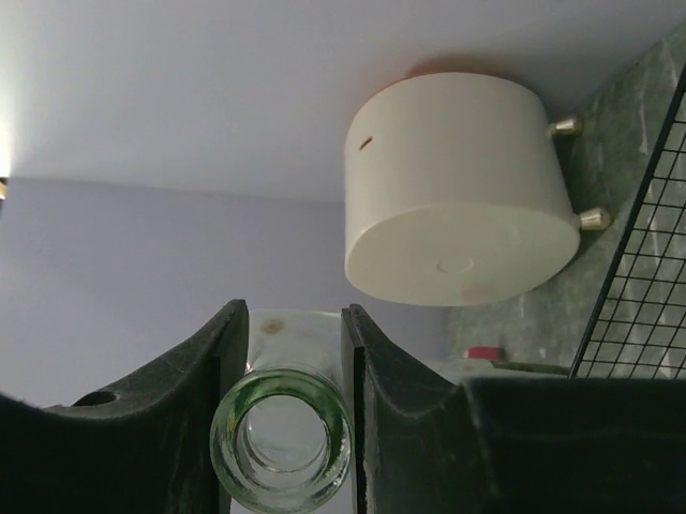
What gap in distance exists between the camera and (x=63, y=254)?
856 millimetres

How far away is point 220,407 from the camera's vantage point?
9.7 centimetres

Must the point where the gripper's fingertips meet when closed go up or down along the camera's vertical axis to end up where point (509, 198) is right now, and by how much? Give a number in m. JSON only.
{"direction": "up", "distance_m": 0.069}

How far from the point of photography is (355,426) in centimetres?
10.3

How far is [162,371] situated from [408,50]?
46.9 centimetres

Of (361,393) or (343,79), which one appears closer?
(361,393)

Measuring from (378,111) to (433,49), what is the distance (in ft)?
0.264

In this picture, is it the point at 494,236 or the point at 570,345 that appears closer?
the point at 494,236

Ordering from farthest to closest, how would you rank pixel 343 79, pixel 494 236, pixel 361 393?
pixel 343 79, pixel 494 236, pixel 361 393

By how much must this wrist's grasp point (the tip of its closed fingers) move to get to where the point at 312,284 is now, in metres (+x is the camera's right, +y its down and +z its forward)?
(-0.046, 0.035, 0.757)

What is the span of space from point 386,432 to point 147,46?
55.2 cm

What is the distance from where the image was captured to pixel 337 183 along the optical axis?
843 mm

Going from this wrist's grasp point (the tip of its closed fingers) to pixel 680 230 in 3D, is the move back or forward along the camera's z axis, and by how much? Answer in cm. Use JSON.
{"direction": "forward", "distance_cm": 23.9}

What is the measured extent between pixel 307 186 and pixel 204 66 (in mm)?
362

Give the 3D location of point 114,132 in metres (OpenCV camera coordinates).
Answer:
(-0.349, -0.190, 0.685)

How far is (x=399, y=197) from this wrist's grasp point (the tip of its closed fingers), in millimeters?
301

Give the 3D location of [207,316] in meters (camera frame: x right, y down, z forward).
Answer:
(-0.256, 0.112, 0.862)

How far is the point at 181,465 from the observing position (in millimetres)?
72

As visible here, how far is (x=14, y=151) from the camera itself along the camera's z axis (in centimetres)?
76.4

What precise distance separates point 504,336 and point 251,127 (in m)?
0.463

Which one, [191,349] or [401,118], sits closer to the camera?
[191,349]

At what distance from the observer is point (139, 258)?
0.873 meters

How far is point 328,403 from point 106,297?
86.6cm

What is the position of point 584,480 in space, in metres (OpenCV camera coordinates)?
(0.016, 0.015, 0.031)

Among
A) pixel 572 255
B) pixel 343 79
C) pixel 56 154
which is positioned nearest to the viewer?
pixel 572 255

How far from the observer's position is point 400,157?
45.4cm

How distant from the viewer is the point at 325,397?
0.101m
